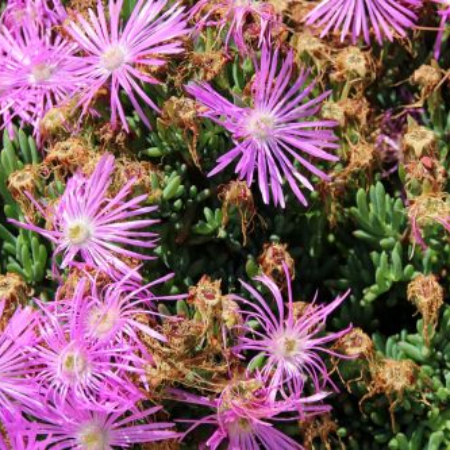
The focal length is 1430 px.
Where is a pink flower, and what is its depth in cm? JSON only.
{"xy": [93, 426], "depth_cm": 41.1}
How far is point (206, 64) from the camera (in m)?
0.442
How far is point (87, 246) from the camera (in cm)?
42.5
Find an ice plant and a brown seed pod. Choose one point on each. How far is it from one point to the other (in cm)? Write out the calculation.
Ice plant: pixel (273, 129), depth ≈ 44.3 cm
Brown seed pod: pixel (426, 302), depth ≈ 42.9 cm
Gap in the image plane ≈ 7.0 cm
Depth gap = 44.3 − 42.9 = 1.4 cm
Straight-line distance = √(gap in the image plane² + depth gap²) = √(7.0² + 1.4²) = 7.1 cm
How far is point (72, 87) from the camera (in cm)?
45.8
